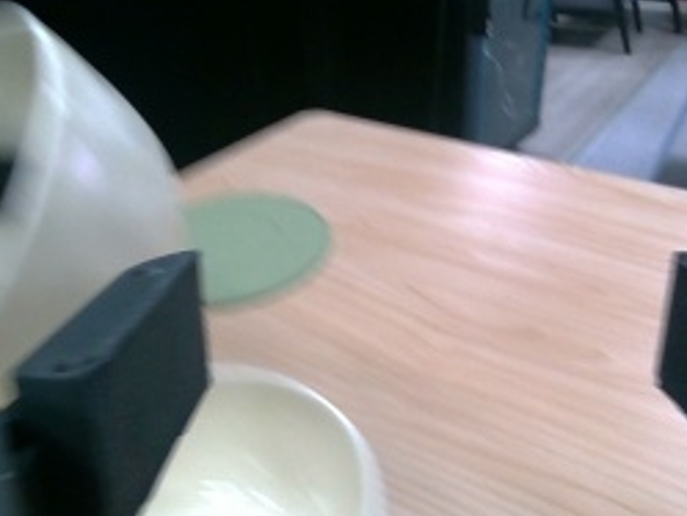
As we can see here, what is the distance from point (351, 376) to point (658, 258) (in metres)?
0.249

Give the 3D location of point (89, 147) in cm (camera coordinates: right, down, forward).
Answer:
(-7.3, -3.2, 17.9)

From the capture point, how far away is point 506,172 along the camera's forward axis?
1.822 feet

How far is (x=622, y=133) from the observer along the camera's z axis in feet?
7.008

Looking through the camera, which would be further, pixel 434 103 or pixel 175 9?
pixel 434 103

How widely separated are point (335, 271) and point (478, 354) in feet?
0.423

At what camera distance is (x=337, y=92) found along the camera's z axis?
1584mm

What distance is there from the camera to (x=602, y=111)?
2.316 meters

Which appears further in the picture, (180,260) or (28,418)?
(180,260)

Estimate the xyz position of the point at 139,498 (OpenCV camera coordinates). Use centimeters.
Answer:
(-2.4, 2.8, 7.3)

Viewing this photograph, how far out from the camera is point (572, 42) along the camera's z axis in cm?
315.3

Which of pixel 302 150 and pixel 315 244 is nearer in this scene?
pixel 315 244

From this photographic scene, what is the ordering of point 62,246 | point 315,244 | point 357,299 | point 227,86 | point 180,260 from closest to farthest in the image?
point 180,260 → point 62,246 → point 357,299 → point 315,244 → point 227,86

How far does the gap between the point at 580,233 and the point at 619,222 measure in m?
0.040

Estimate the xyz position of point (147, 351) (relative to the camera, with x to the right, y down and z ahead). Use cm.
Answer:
(-2.4, 1.1, 7.5)

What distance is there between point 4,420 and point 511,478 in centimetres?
26.8

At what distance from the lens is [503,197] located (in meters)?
0.515

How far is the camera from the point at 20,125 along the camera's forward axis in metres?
0.240

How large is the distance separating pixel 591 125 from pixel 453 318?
210.2 centimetres

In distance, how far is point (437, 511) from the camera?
0.277m

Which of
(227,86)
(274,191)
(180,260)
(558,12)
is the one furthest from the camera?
(558,12)

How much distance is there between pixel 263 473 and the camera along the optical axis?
0.884 feet
